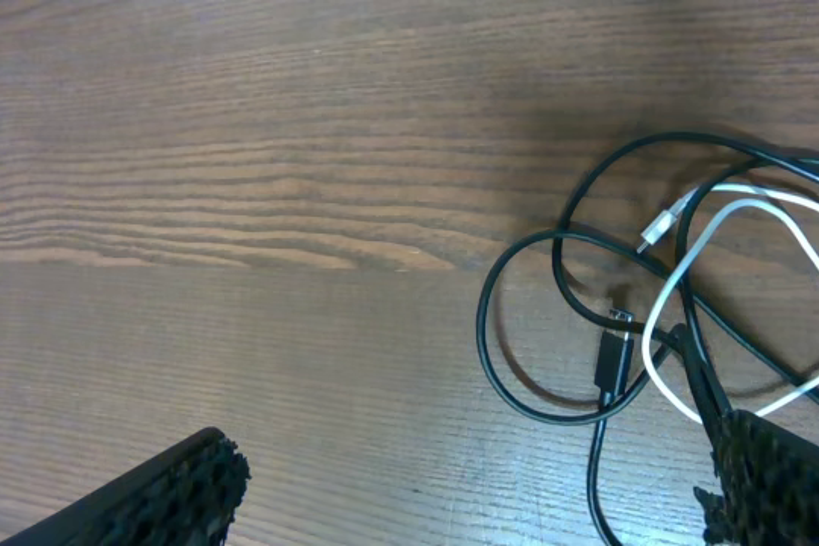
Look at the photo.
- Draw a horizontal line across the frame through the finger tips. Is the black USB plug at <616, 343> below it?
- No.
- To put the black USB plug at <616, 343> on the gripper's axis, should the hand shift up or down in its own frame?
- To aim directly at the black USB plug at <616, 343>, the end effector must shift, in its own frame, down.
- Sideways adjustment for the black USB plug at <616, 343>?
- Roughly 7.1 cm to the right.
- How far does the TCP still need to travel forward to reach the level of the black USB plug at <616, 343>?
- The black USB plug at <616, 343> is 13.0 cm ahead.
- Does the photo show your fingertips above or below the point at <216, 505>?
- In the photo, the fingertips are above the point at <216, 505>.
